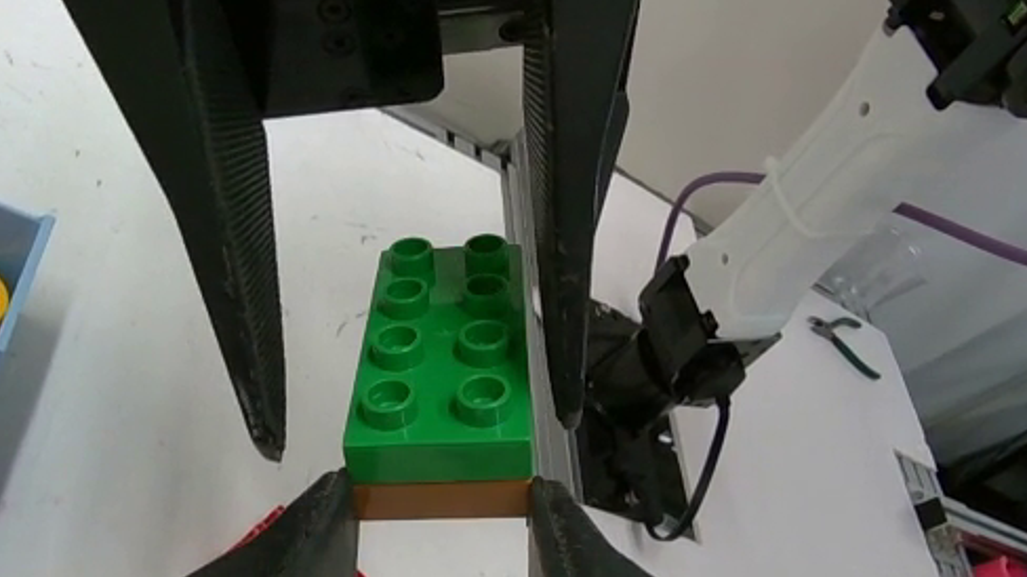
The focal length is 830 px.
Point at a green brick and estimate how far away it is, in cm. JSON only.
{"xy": [438, 415], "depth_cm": 14.1}
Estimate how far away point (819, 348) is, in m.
0.944
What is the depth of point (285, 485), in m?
0.447
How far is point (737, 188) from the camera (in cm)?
86.8
